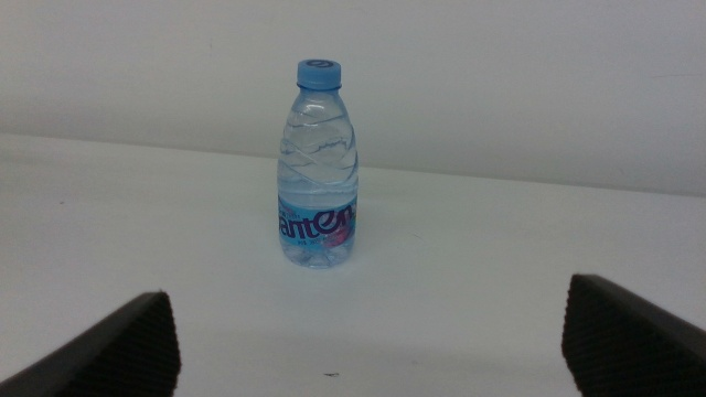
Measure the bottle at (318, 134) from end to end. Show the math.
Real span ≈ 16.3 cm
Edge pixels: (318, 60), (318, 267)
Span in pixels = 267 − 60 = 207 px
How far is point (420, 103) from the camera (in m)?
0.597
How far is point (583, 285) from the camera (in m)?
0.114
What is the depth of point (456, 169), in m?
0.638
